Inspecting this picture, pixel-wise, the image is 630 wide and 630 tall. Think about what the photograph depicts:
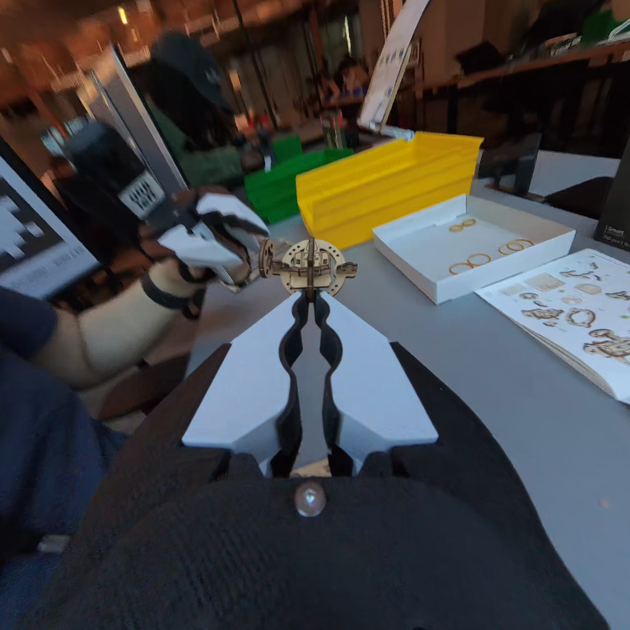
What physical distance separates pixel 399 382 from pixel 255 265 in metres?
0.481

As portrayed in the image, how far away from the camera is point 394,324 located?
0.312 meters

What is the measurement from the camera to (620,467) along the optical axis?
0.168 metres

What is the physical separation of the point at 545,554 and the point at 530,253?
34.3 cm

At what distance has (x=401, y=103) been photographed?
4266 mm

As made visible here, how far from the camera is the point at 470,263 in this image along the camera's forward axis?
13.94 inches

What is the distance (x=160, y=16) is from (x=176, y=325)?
217.71 inches

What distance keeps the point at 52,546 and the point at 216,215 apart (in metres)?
0.272

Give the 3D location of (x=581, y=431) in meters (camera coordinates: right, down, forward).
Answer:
(0.189, 0.083, 0.187)

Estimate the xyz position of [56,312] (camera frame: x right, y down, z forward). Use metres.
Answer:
(-0.341, -0.004, 0.348)

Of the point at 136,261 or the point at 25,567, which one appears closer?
the point at 25,567

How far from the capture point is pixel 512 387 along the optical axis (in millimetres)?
222

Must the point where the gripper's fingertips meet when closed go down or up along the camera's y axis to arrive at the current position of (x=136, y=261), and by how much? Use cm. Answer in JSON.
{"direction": "up", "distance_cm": 59.5}

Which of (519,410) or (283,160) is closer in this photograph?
(519,410)

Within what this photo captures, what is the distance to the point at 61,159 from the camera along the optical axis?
3.008m

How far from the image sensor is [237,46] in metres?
4.672

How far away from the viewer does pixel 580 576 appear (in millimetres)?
141

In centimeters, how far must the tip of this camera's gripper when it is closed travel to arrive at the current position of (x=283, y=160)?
146.0

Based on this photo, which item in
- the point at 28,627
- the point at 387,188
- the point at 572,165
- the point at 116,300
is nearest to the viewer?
the point at 28,627

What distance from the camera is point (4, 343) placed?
28.8 centimetres

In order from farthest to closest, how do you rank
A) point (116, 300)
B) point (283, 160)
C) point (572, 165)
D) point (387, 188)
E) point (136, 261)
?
point (136, 261)
point (283, 160)
point (572, 165)
point (387, 188)
point (116, 300)

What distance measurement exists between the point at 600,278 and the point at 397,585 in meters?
0.377

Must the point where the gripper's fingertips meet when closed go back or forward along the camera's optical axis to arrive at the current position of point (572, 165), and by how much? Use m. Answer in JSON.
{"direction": "forward", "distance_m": 0.325}

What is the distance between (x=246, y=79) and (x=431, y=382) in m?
6.576

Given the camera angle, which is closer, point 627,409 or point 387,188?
point 627,409

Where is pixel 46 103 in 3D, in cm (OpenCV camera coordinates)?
(-425.5, -335.1, 418.2)

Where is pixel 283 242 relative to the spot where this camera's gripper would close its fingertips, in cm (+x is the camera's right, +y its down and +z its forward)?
(-6.7, -14.6, 43.1)
